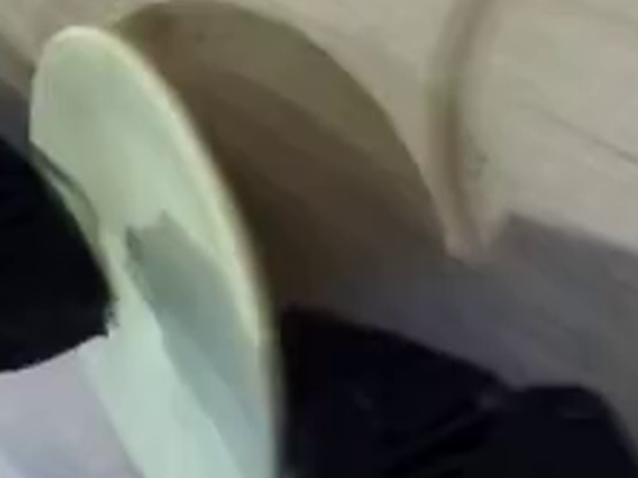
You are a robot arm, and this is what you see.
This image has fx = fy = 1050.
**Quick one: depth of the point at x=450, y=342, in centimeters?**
~20.9 cm

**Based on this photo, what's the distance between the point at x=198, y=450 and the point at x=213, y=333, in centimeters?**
~3.9 cm

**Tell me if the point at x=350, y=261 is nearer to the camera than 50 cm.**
Yes

